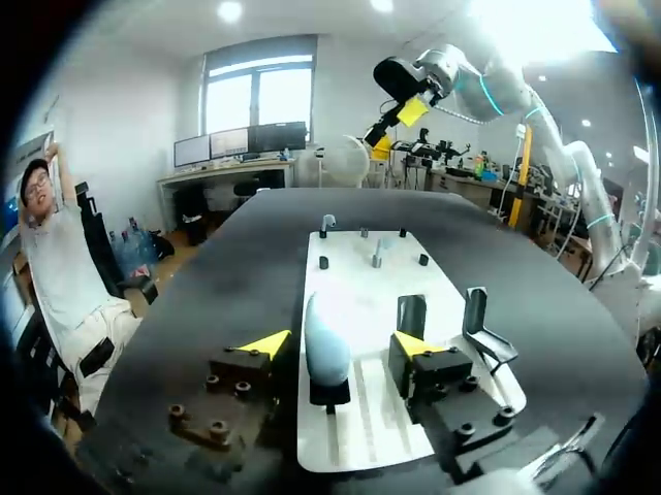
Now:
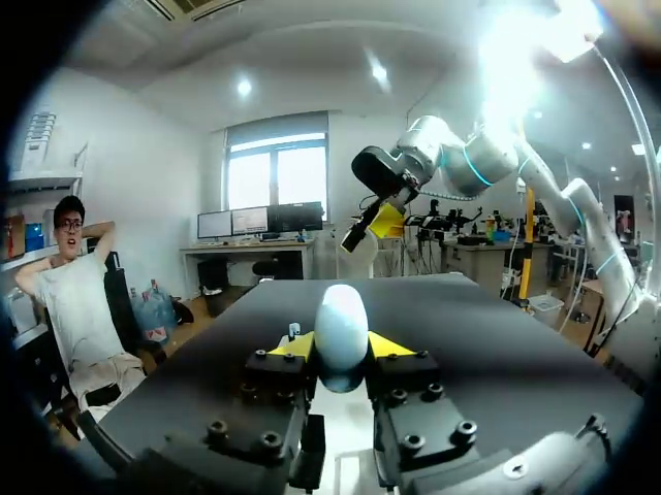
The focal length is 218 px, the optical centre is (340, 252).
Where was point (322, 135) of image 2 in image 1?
[309, 58]
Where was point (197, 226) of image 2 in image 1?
[174, 154]
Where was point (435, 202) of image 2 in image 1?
[425, 131]
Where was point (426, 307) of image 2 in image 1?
[439, 217]
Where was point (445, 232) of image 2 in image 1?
[434, 161]
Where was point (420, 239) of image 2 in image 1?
[406, 165]
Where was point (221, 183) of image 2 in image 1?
[198, 108]
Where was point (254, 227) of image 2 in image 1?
[234, 149]
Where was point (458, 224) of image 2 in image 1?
[446, 155]
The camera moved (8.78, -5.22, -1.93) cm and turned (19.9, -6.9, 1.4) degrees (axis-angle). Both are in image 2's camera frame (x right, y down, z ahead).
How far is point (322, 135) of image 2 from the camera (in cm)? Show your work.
Match in image 1: (309, 58)
Lens distortion: too large to triangulate
Depth ≈ 268.5 cm
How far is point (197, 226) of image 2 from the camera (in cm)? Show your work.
Match in image 1: (174, 154)
Lens distortion: too large to triangulate
Depth ≈ 238.4 cm
